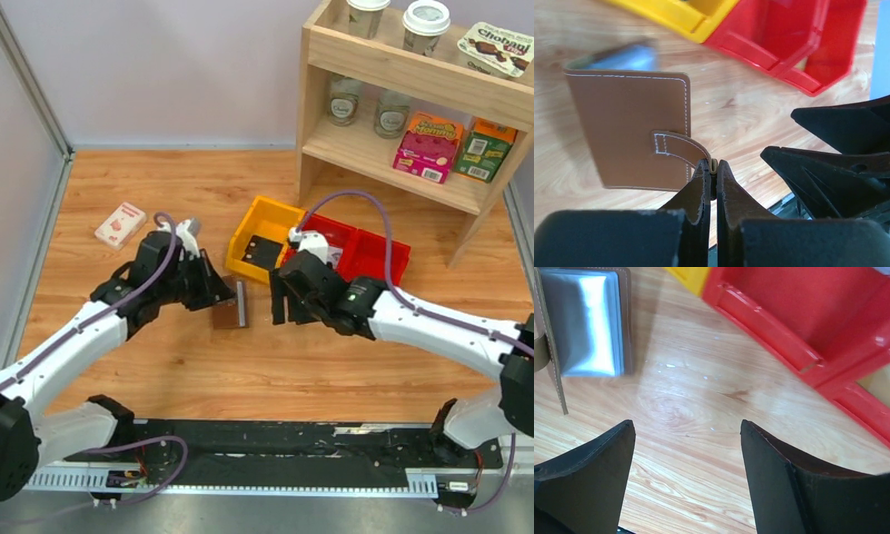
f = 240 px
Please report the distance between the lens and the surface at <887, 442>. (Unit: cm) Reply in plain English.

The camera is 20.5 cm from the surface at <887, 442>.

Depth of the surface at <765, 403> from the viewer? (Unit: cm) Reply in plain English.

Approximately 24.2 cm.

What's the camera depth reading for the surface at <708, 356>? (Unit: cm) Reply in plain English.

I'd estimate 24.0 cm.

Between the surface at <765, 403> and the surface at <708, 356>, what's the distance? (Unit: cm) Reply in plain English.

Somewhere around 7.3 cm.

